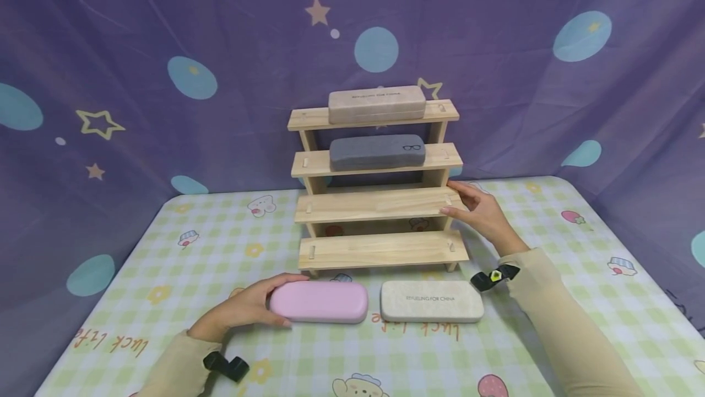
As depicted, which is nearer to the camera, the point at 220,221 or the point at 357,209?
the point at 357,209

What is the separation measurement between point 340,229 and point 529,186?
1.507 feet

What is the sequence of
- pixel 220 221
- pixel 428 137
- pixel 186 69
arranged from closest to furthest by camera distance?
pixel 186 69 → pixel 428 137 → pixel 220 221

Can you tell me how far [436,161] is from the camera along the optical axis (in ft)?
1.488

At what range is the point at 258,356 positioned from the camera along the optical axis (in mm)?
402

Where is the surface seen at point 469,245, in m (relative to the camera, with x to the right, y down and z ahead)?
(0.219, 0.103, 0.527)

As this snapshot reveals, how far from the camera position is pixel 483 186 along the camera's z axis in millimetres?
636

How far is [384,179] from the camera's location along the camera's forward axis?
64.7cm

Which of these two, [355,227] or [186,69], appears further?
[355,227]

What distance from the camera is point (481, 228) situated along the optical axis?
41.8cm

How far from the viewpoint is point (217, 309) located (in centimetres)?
38.7

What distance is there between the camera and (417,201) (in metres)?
0.462

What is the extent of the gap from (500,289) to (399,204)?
0.240m

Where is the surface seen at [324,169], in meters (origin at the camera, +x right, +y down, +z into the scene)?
(-0.063, -0.058, 0.464)

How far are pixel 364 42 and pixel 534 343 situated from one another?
22.80 inches

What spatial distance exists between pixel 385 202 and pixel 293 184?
26.2cm

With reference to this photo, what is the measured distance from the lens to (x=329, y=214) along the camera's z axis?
0.453m

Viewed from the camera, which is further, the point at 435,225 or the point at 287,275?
the point at 435,225

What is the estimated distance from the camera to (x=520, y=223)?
1.825 ft

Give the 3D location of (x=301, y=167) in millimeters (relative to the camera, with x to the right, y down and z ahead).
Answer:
(-102, -60, 458)

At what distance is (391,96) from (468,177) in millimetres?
325

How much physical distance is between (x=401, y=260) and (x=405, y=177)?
0.834ft

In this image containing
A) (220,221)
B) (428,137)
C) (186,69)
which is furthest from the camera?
(220,221)
